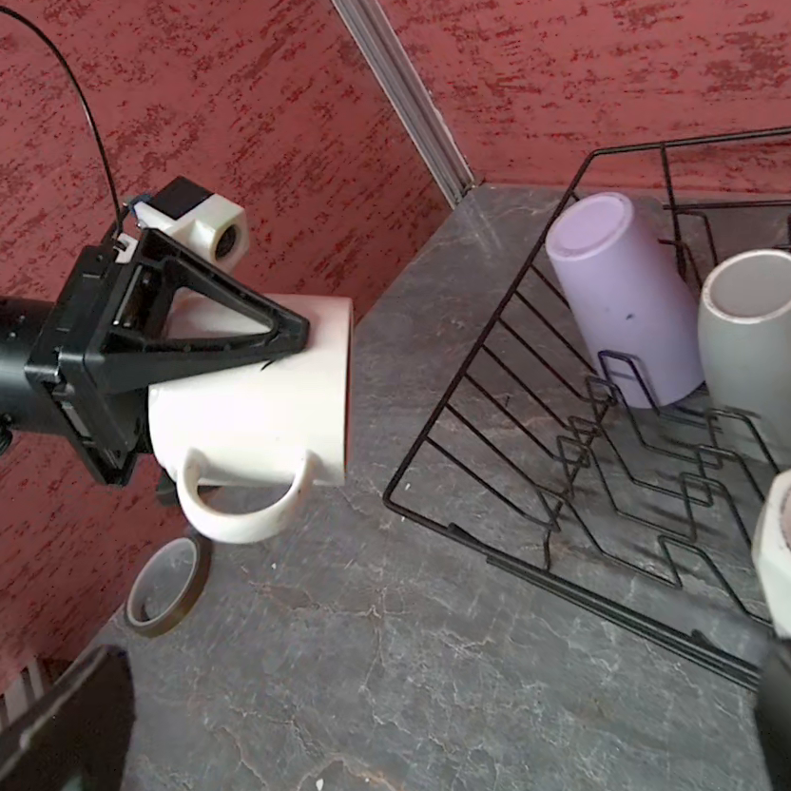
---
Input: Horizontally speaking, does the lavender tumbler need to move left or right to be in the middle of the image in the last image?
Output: left
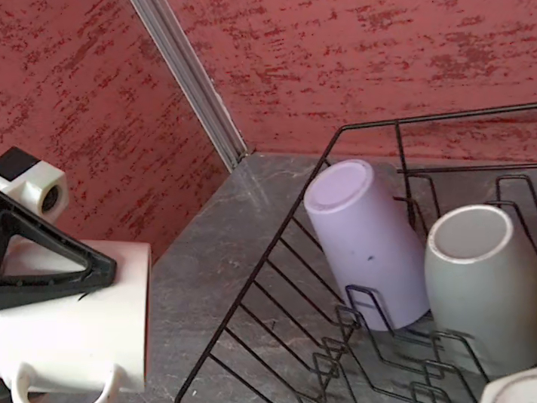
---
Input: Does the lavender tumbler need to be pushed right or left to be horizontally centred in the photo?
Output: left
